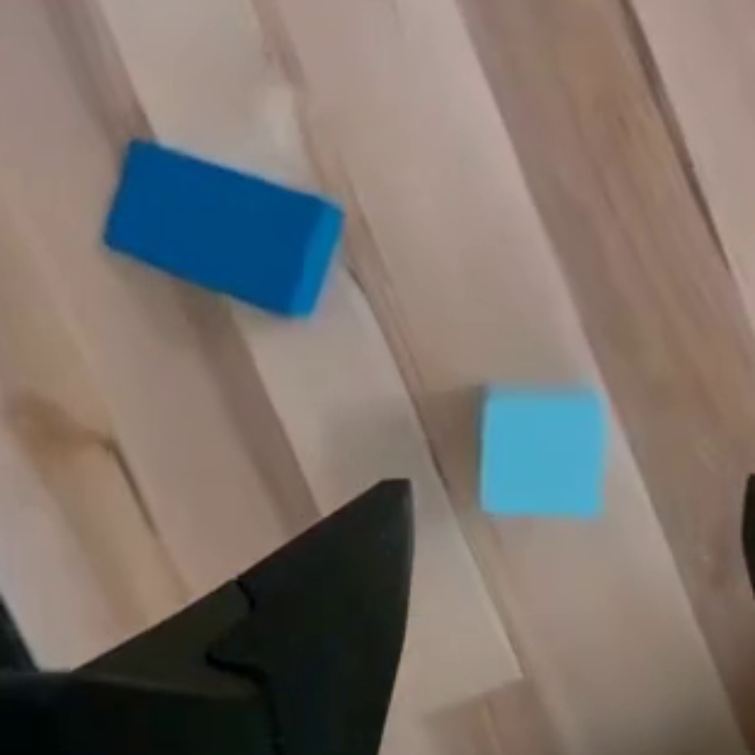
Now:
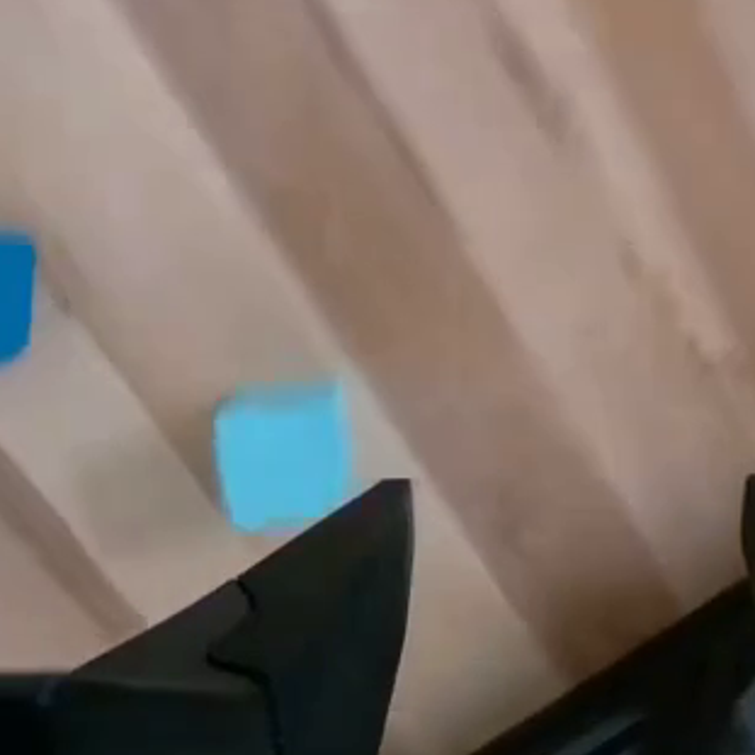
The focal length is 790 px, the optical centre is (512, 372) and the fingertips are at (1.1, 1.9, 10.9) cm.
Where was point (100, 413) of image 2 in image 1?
[365, 381]
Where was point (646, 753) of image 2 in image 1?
out of view
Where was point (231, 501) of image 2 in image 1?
[484, 483]
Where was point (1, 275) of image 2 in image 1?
[314, 235]
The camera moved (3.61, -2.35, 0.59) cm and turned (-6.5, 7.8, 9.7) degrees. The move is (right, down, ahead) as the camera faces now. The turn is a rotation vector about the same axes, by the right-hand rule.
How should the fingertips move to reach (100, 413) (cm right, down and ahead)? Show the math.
Same point in image 1: (365, 381)
Lens distortion: small
Without the rotation = (365, 381) rotated by (6.5, -7.8, -9.7) degrees = (246, 325)
Shift in x = 246 − 100 = 146 px
Pixels from centre = 246 − 512 = -266 px
Depth = (focal length × move right − pixels from centre × move ahead) / shift = (790 × 3.61 − (-266) × 0.59) / 146 = (2851.9 − (-156.94)) / 146 = 3008.84 / 146 = 20.6 cm
Right of the camera = (x − centre x) × depth / focal length = (100 − 512) × 20.6 / 790 = -10.7 cm
Down from the camera = (y − centre y) × depth / focal length = (413 − 372) × 20.6 / 790 = 1.1 cm
Offset = (right, down, depth) − fingertips = (-10.7, 1.1, 20.6) − (1.1, 1.9, 10.9) = (-11.8, -0.8, 9.7) cm
Is that point where the fingertips would close? no
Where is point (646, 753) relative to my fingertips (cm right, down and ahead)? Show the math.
Same point in image 1: out of view, so can't triangulate
Depth ≈ 23.3 cm
Right of the camera = (x − centre x) × depth / focal length = (646 − 512) × 23.3 / 790 = 4.0 cm
Down from the camera = (y − centre y) × depth / focal length = (753 − 372) × 23.3 / 790 = 11.2 cm
Offset = (right, down, depth) − fingertips = (4.0, 11.2, 23.3) − (1.1, 1.9, 10.9) = (2.9, 9.3, 12.4) cm
Is that point where the fingertips would close? no
